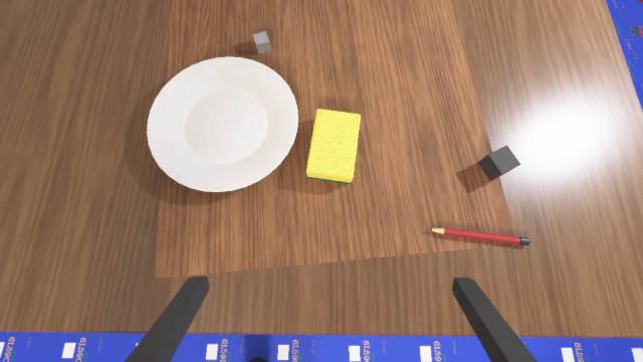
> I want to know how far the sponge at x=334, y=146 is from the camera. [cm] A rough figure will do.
39
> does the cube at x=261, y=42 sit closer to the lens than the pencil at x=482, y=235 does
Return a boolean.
False
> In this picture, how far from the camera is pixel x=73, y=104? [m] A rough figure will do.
0.44
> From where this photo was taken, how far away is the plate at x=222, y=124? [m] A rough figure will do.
0.42
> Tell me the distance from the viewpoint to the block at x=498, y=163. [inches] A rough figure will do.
15
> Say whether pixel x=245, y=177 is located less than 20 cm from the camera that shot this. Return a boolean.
False
